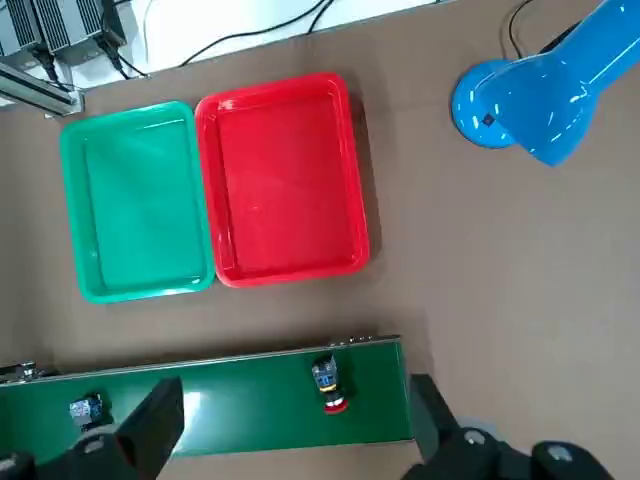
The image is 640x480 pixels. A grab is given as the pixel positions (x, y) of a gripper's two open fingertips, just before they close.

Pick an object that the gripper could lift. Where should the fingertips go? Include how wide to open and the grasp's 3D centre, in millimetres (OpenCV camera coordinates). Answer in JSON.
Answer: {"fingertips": [[314, 388], [346, 379]], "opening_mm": 51, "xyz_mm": [14, 220, 596]}

